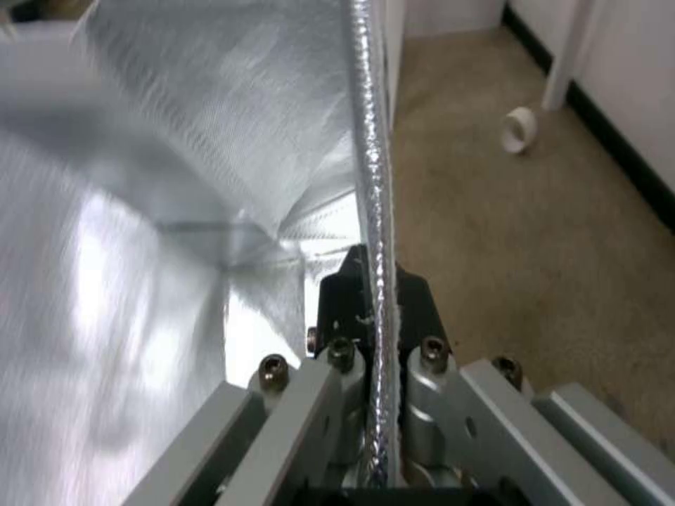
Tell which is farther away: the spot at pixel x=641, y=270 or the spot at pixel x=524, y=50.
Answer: the spot at pixel x=524, y=50
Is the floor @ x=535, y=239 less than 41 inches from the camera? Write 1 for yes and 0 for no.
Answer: 1
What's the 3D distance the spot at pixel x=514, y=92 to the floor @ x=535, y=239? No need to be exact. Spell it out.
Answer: eighteen inches
